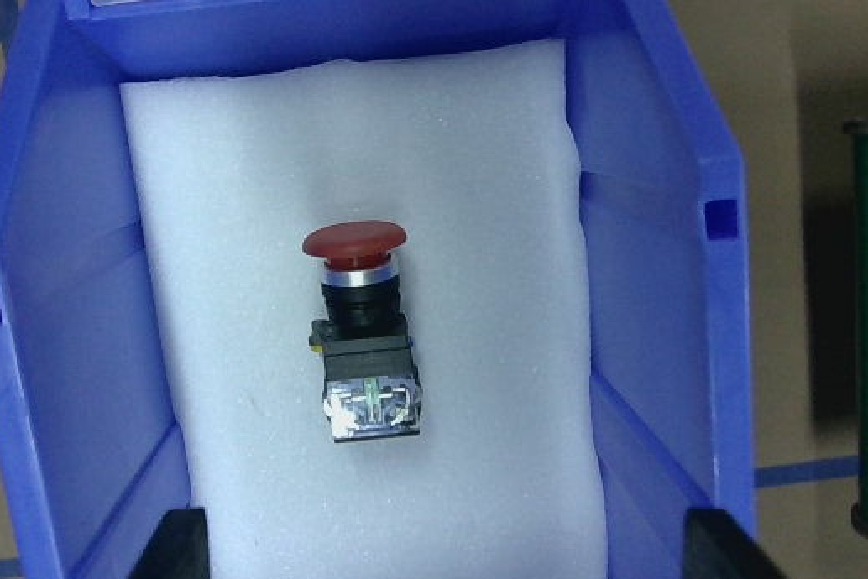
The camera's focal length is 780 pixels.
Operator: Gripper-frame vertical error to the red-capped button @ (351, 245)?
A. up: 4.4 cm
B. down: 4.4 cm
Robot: A
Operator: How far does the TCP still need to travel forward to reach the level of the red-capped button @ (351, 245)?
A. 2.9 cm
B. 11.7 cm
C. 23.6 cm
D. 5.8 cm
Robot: B
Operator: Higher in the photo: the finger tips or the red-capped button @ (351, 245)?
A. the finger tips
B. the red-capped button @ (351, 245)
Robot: B
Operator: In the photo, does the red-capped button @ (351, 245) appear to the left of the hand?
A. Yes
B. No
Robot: A
